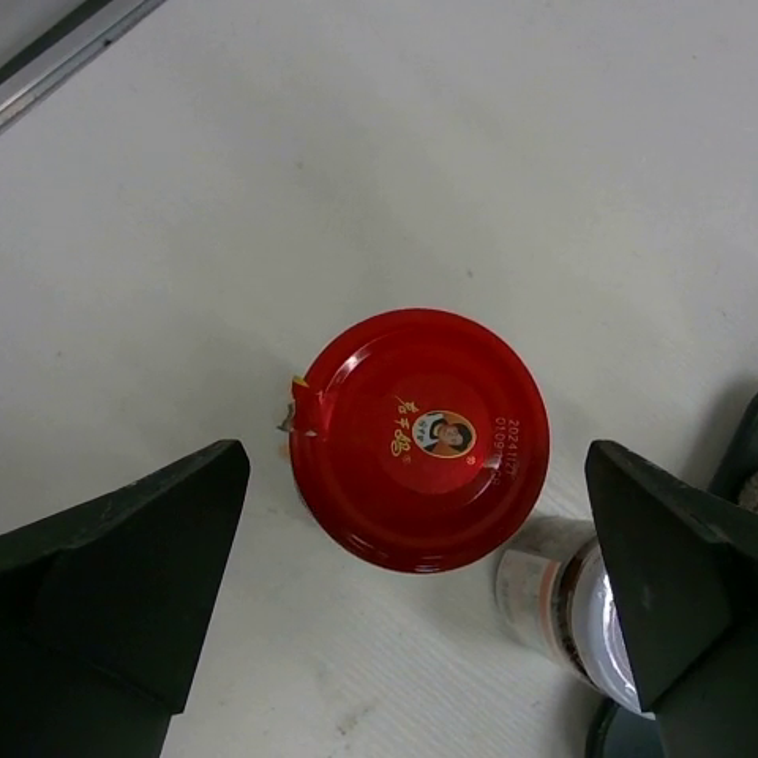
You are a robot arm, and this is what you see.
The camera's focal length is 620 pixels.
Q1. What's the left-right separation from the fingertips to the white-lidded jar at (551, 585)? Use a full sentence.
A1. Seen from the wrist camera, the white-lidded jar at (551, 585) is offset from the fingertips by 0.048 metres to the right.

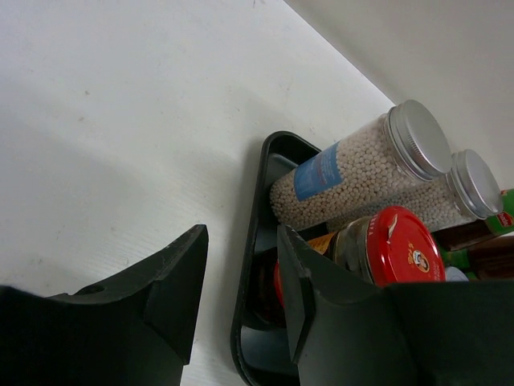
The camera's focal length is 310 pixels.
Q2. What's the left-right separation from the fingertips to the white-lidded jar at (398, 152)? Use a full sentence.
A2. Seen from the wrist camera, the white-lidded jar at (398, 152) is offset from the fingertips by 0.102 metres to the right.

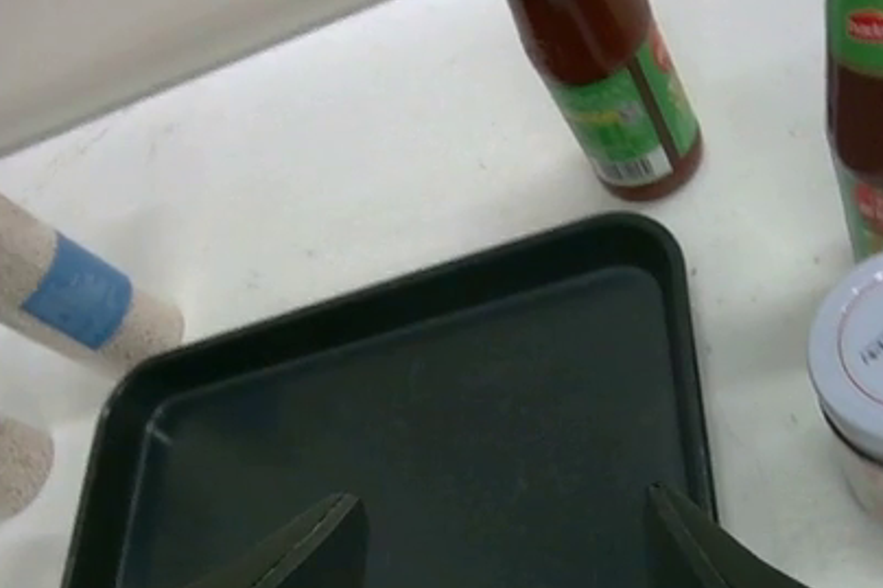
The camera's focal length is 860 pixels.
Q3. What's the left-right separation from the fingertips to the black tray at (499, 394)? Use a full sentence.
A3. Seen from the wrist camera, the black tray is offset from the fingertips by 0.008 metres to the left.

